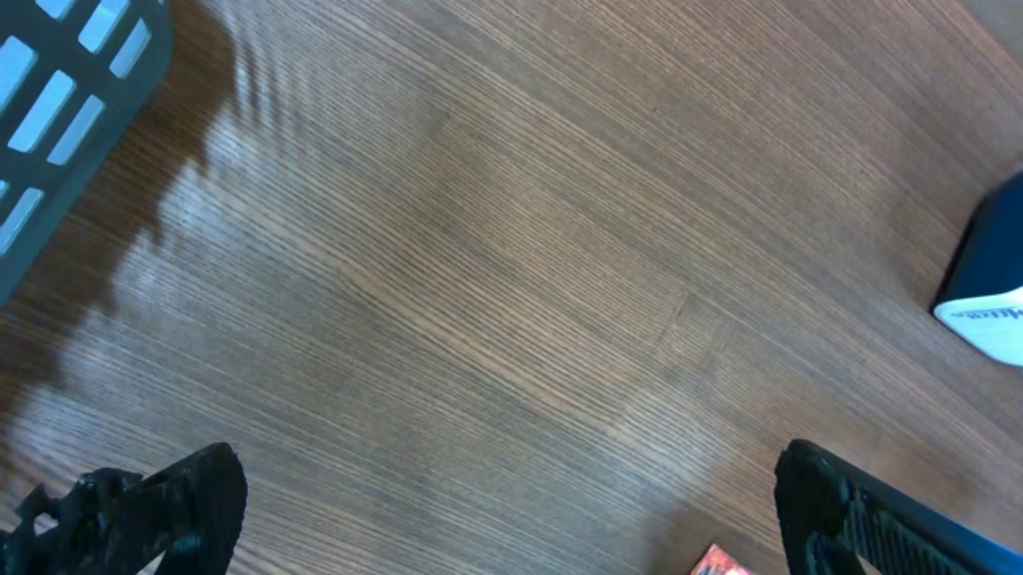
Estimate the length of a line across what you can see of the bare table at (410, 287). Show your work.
Actual span ≈ 50.1 cm
Opposite edges: (21, 287), (934, 287)
Span in the image = 934 − 21 = 913 px
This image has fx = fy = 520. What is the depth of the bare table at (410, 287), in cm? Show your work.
Distance from the camera = focal length × actual span / span in the image = 520 × 50.1 / 913 = 28.5 cm
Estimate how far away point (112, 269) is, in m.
0.222
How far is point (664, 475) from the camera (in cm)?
28.9
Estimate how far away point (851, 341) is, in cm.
32.4
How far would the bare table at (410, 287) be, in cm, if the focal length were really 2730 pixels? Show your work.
Distance from the camera = focal length × actual span / span in the image = 2730 × 50.1 / 913 = 149.8 cm
